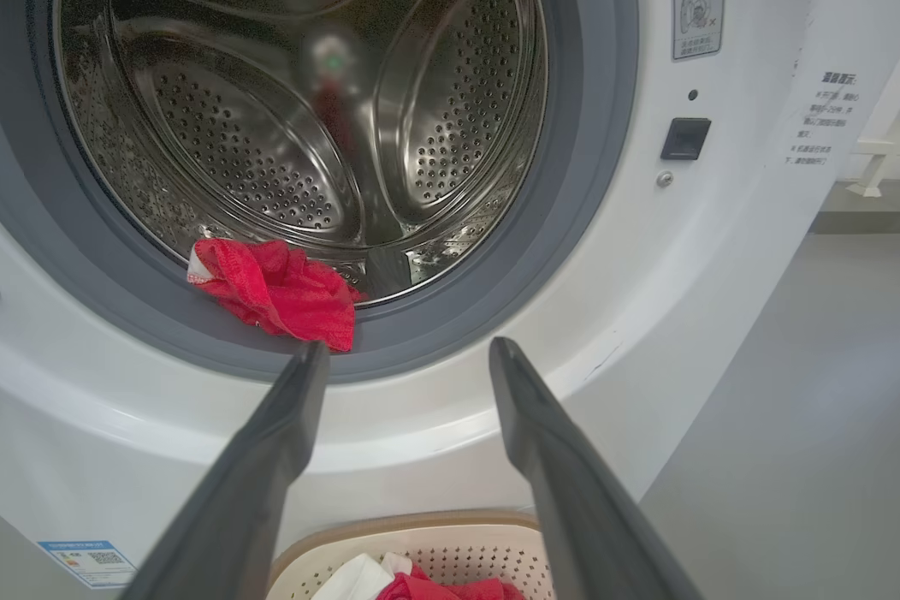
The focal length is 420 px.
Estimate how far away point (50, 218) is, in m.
0.213
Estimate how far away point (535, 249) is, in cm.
25.5
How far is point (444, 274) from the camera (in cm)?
32.8
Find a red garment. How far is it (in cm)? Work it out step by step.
Position in the image: (280, 290)
Edges: (190, 265), (353, 306)
Size in the image = √((353 − 190)² + (306 − 265)²) = 168 px
Physical size ≈ 11.6 cm
Distance = focal length × physical size / size in the image = 420 × 11.6 / 168 = 29.0 cm
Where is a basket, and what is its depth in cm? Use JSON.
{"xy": [470, 547], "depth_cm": 40.9}
